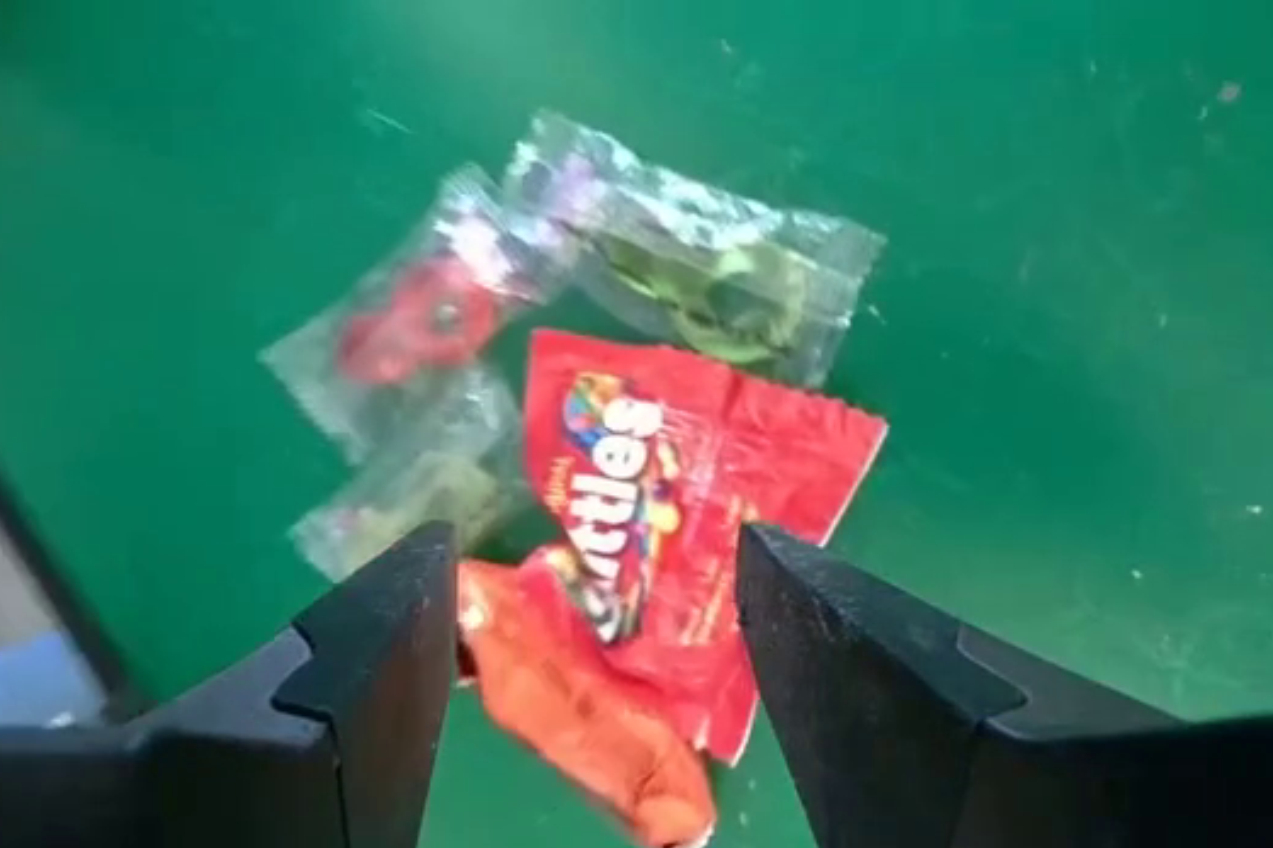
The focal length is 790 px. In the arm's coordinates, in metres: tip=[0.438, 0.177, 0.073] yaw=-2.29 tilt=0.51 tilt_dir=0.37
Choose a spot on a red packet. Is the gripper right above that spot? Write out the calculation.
Red packet: at (679, 450)
Where the gripper would land: (721, 491)
Gap right in the picture ≈ -0.008 m
Gap up in the picture ≈ 0.008 m
Picture right, in the arm's axes = (cos(yaw), sin(yaw)) = (cos(-2.29), sin(-2.29)) = (-0.659, -0.752)
Picture up, in the arm's axes = (-sin(yaw), cos(yaw)) = (0.752, -0.659)
Move = gap right × picture right + gap up × picture up = -0.008 × (-0.659, -0.752) + 0.008 × (0.752, -0.659) = (0.011, 0.001) m
Target = tip + move = (0.438, 0.177) + (0.011, 0.001) = (0.449, 0.178) m
Length of the move = √(0.011² + 0.001²) = 0.011 m
Lined up (within 0.02 m)? 0.011 < 0.02, so yes
